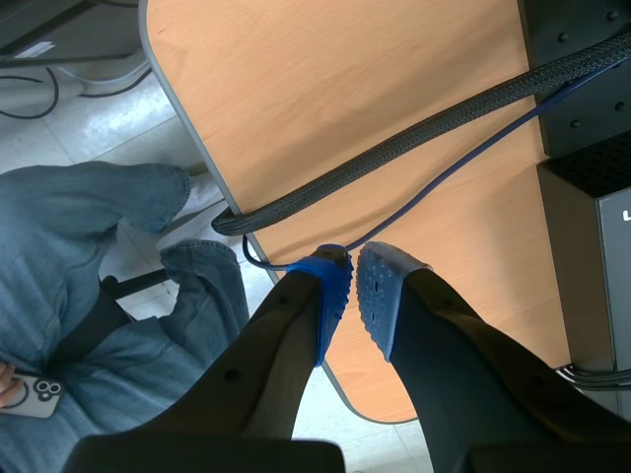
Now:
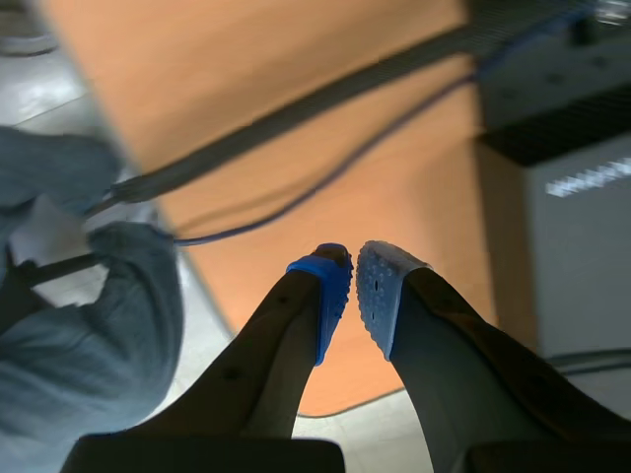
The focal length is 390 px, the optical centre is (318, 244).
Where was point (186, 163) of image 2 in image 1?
[284, 202]
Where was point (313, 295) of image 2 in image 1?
on the gripper
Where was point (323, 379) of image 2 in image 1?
[398, 388]
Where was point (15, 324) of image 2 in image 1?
[108, 336]
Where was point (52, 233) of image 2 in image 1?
[128, 251]
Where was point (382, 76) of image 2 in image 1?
[455, 120]
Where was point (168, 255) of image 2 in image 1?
[234, 268]
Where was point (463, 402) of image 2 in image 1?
on the gripper
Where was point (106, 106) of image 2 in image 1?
[215, 157]
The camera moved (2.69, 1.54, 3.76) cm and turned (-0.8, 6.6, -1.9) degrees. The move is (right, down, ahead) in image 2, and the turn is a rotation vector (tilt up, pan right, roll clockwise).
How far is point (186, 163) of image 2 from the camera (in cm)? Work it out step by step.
Match in image 1: (284, 202)
Lens distortion: small
Corrected for the turn = (284, 202) rotated by (0.8, -6.6, 1.9) degrees = (240, 194)
Parallax in x = 240 - 186 = 54 px
Pixels from centre = 240 - 318 = -78 px
Depth = (focal length · move right - pixels from centre · move ahead) / parallax = (390 · 2.69 - (-78) · 3.76) / 54 = (1049.1 - (-293.28)) / 54 = 1342.38 / 54 = 24.9 cm
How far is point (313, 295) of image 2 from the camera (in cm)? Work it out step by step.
Match in image 1: it moves with the camera, so can't triangulate
Depth by eye ≈ 9.8 cm
